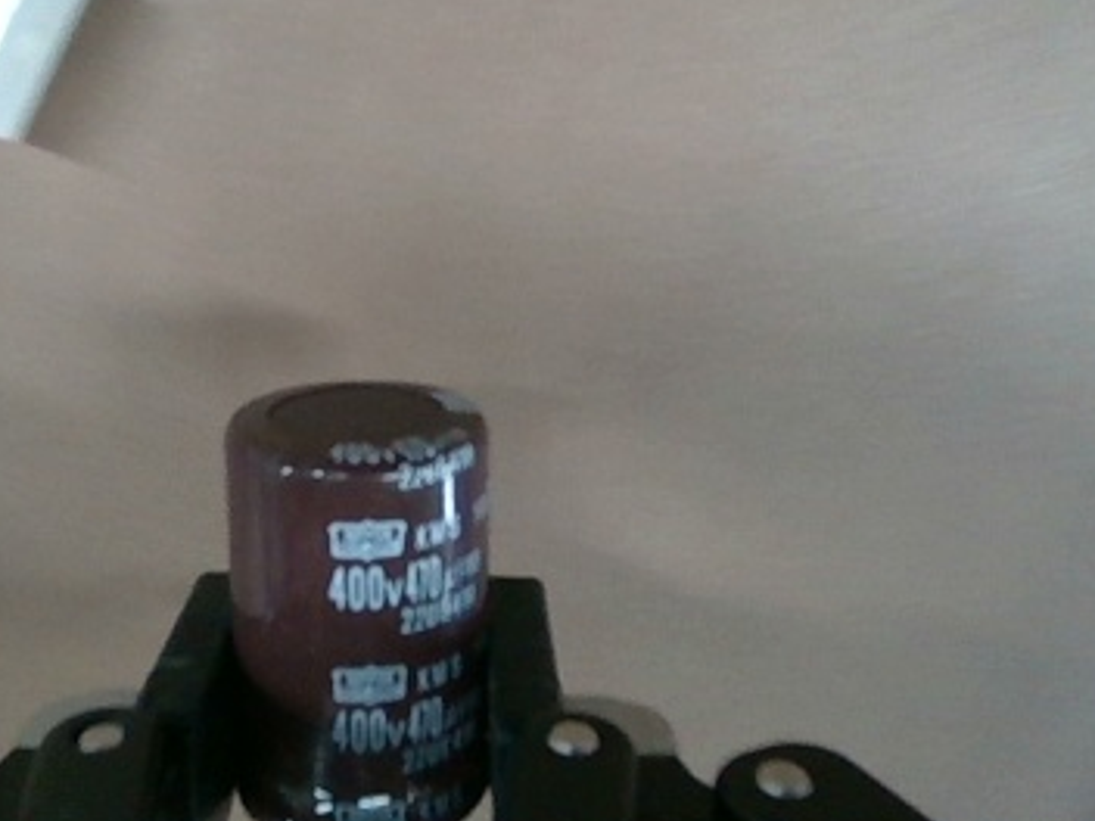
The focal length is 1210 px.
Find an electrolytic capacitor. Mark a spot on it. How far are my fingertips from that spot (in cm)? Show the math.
Where the fingertips would meet: at (366, 690), depth ≈ 16.4 cm
Electrolytic capacitor: at (353, 607), depth ≈ 12.7 cm
Forward = object depth - fingertip depth = 12.7 - 16.4 = -3.7 cm
Right of the fingertips ≈ 0.1 cm
Down from the fingertips ≈ -2.3 cm
Distance = √(forward² + right² + down²) = √((-3.7)² + 0.1² + (-2.3)²) = 4.4 cm
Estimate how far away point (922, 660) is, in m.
0.190
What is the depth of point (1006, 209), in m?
0.180
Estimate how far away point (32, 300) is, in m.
0.175
